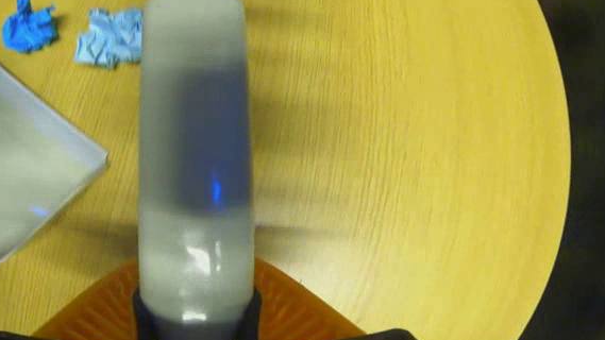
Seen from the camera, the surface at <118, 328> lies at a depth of eight centimetres.
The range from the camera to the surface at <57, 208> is sixteen centimetres.
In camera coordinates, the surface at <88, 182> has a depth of sixteen centimetres.
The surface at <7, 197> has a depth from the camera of fifteen centimetres.
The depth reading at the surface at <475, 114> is twenty-two centimetres.
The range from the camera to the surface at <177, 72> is eight centimetres.
